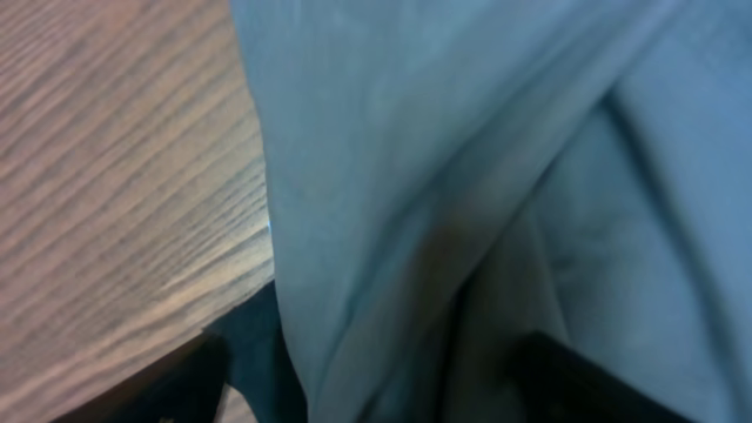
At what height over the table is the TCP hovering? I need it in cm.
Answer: 5.9
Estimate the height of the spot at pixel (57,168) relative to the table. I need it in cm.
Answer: 0.0
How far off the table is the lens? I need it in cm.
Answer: 15.5
